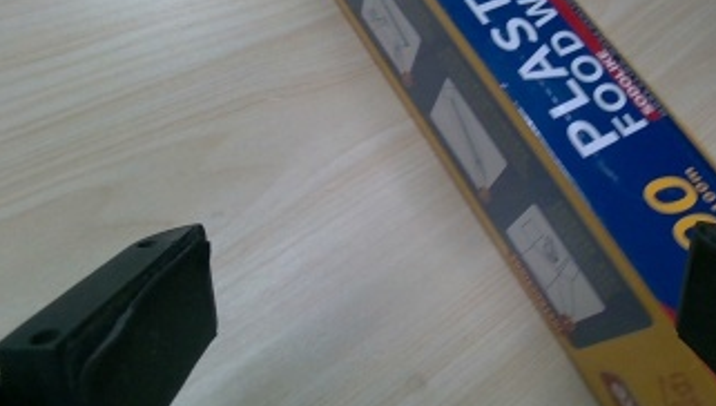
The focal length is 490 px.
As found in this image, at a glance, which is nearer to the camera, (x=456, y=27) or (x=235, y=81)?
(x=456, y=27)

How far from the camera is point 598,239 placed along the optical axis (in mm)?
124

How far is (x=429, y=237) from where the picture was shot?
17.2 cm

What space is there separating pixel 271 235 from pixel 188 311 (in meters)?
0.08

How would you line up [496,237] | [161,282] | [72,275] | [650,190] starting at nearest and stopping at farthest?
[161,282] < [650,190] < [72,275] < [496,237]

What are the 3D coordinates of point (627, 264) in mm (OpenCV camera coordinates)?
(69, 16, 119)

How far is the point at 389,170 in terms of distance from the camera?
0.18m

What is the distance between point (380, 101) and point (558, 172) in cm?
8.6

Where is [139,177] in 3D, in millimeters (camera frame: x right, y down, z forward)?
(-72, -9, 167)

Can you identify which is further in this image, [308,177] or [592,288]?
[308,177]

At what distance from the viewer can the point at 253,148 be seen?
17.8 cm

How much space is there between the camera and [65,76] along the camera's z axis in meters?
0.18

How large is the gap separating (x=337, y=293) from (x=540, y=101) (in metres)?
0.09

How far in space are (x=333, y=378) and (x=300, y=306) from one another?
0.02m

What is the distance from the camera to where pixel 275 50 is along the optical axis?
0.20 metres

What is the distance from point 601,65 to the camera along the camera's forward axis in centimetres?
14.3

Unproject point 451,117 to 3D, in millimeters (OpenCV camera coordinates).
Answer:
(33, -30, 169)

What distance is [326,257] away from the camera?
0.537ft

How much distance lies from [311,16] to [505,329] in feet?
0.49

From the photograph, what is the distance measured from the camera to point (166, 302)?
0.254 feet

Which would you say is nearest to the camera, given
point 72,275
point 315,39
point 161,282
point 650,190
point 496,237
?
point 161,282

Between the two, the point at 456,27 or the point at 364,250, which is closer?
the point at 456,27
